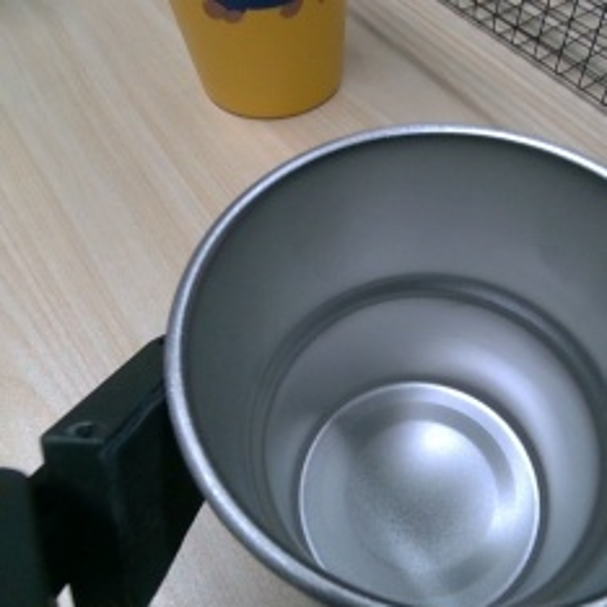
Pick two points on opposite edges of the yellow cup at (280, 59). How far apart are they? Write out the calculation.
Actual span ≈ 5.6 cm
Endpoints: (193, 59), (341, 59)
Span in pixels = 341 - 193 = 148 px
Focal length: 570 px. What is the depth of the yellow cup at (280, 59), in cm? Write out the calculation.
Depth = focal length × actual span / span in pixels = 570 × 5.6 / 148 = 21.6 cm
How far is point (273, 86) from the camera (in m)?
0.213
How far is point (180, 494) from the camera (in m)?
0.077
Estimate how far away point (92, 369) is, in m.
0.163
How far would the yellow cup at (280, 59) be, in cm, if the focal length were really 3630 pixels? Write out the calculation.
Depth = focal length × actual span / span in pixels = 3630 × 5.6 / 148 = 137.4 cm
